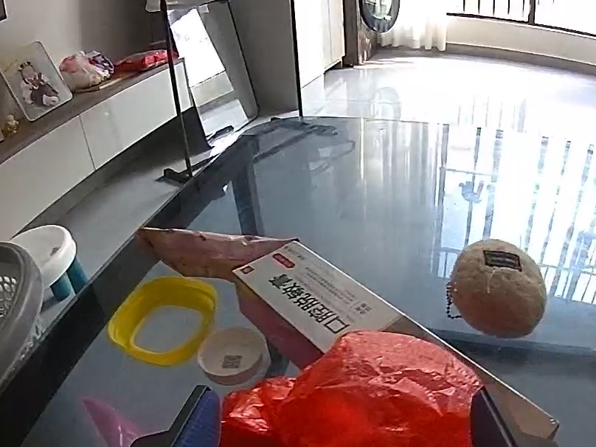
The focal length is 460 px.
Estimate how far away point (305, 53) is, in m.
1.876
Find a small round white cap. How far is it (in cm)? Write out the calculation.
Pixel: (232, 359)
Edges: (202, 371), (264, 340)
Apparent size = √((264 − 202)² + (371 − 340)²) = 69 px
Real size ≈ 4.4 cm
Distance from the camera = focal length × real size ÷ apparent size = 460 × 4.4 ÷ 69 = 29.3 cm
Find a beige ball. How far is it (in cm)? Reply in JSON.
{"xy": [498, 296], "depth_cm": 26.3}
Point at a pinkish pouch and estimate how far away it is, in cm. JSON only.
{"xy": [203, 252], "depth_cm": 32.9}
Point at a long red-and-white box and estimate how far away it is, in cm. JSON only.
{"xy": [328, 304], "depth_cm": 26.3}
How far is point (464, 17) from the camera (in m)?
2.864
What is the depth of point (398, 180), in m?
0.466
